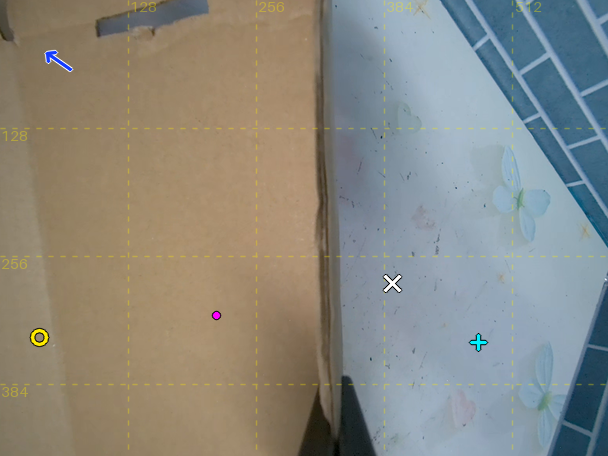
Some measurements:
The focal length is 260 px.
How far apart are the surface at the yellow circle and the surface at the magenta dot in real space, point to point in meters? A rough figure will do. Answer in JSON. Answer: {"estimate_m": 0.10}
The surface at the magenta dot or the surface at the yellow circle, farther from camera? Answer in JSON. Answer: {"estimate": "surface at the yellow circle"}
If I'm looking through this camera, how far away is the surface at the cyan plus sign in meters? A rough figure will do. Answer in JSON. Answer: {"estimate_m": 0.28}
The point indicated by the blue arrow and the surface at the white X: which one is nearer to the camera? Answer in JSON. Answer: {"estimate": "point indicated by the blue arrow"}
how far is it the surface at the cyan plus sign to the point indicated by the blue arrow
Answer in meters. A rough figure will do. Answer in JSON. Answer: {"estimate_m": 0.40}
